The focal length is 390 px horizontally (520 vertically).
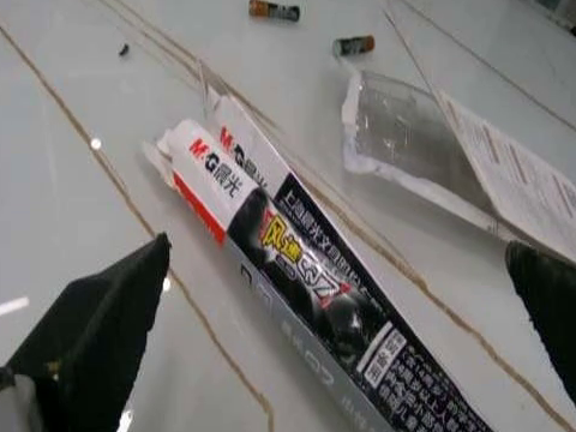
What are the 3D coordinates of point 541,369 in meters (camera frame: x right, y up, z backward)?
(0.103, -0.047, -0.153)

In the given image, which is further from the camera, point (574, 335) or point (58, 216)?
point (58, 216)

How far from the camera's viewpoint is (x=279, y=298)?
0.445 ft

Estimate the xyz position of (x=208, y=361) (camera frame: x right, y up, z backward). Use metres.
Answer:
(-0.025, -0.034, -0.121)

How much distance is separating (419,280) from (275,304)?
0.223 ft

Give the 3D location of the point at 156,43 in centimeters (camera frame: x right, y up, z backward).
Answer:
(-7.5, 7.3, -22.6)

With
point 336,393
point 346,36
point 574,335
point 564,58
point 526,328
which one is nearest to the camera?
point 574,335

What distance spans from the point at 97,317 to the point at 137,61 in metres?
0.156

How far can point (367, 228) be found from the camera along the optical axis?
0.178 m

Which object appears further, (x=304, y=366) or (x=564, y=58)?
(x=564, y=58)

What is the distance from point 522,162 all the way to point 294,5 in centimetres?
19.4

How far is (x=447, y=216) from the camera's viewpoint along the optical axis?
0.663 ft

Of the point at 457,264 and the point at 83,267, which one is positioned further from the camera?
the point at 457,264

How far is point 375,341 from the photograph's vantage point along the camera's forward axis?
0.407ft

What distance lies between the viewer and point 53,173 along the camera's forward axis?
0.146m

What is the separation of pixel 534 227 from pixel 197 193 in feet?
0.573

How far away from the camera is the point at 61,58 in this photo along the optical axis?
0.193m

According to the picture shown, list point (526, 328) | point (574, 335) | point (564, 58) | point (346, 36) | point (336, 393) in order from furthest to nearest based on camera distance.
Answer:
1. point (564, 58)
2. point (346, 36)
3. point (526, 328)
4. point (336, 393)
5. point (574, 335)

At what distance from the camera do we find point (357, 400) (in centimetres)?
12.0

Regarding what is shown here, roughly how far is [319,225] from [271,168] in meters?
0.028

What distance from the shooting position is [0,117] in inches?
6.20

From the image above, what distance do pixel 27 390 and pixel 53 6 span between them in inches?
8.27

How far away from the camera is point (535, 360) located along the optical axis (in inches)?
6.08
